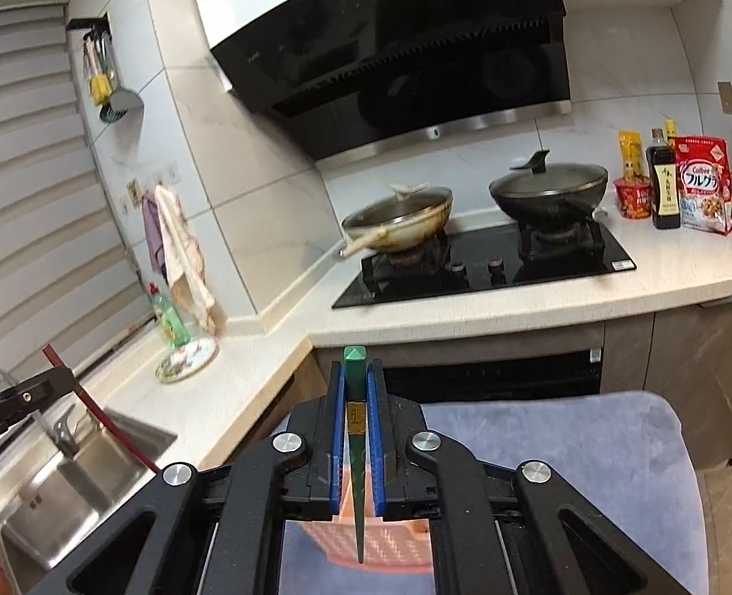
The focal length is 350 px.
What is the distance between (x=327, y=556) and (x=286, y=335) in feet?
1.911

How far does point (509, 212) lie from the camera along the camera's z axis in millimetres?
808

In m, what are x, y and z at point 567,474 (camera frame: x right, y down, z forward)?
(0.267, 0.235, 0.374)

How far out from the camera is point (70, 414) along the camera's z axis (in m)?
0.662

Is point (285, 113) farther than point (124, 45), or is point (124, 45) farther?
point (285, 113)

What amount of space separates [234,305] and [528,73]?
1.047 m

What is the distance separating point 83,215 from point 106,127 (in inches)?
11.37

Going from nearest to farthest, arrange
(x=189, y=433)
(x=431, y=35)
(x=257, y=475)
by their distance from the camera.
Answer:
(x=257, y=475)
(x=189, y=433)
(x=431, y=35)

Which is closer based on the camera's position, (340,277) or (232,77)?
(232,77)

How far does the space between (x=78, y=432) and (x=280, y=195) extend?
36.62 inches

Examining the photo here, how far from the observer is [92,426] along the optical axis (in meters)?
0.706

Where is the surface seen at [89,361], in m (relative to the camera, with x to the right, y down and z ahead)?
(-0.846, 0.207, 0.835)

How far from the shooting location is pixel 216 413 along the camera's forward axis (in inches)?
25.63

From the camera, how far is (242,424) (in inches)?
24.69

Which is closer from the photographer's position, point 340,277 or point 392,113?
point 392,113

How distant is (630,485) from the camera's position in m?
0.309

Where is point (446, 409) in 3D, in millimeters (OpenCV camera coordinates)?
(136, 189, 569)

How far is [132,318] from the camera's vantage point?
99.9cm

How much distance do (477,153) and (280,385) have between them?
918mm

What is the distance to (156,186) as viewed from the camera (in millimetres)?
811

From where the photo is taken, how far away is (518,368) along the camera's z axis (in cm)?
72.0

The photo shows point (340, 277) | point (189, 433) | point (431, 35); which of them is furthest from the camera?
point (340, 277)

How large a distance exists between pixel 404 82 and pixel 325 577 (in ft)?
3.655
